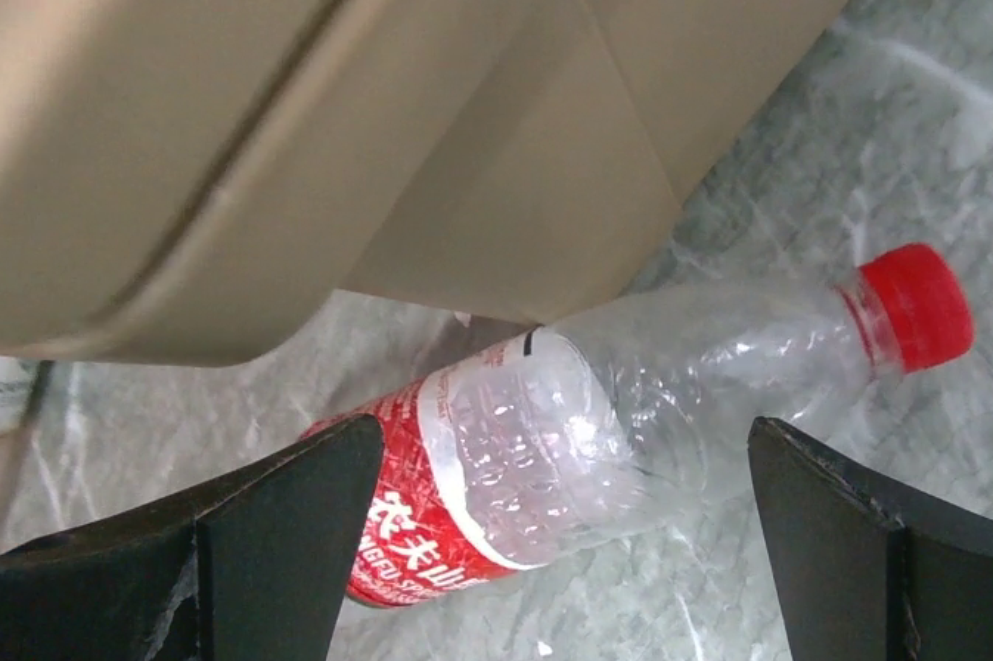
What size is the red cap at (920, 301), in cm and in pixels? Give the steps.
Physical size ≈ 3.1 cm
Edge pixels: (897, 250), (947, 360)
Size in the image = √((947 - 897)² + (360 - 250)²) = 121 px
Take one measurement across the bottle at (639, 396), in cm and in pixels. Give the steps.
Physical size ≈ 5.7 cm
Edge pixels: (608, 304), (680, 514)
Size in the image = √((680 - 608)² + (514 - 304)²) = 222 px
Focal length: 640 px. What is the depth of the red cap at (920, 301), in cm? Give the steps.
Distance = focal length · physical size / size in the image = 640 · 3.1 / 121 = 16.4 cm
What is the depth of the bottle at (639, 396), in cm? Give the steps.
Distance = focal length · physical size / size in the image = 640 · 5.7 / 222 = 16.4 cm
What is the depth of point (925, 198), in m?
0.196
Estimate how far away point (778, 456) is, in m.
0.127
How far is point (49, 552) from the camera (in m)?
0.071
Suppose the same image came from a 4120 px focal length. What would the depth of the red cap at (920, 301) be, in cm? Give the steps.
Distance = focal length · physical size / size in the image = 4120 · 3.1 / 121 = 105.6 cm
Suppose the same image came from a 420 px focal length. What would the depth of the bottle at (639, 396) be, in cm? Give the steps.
Distance = focal length · physical size / size in the image = 420 · 5.7 / 222 = 10.8 cm
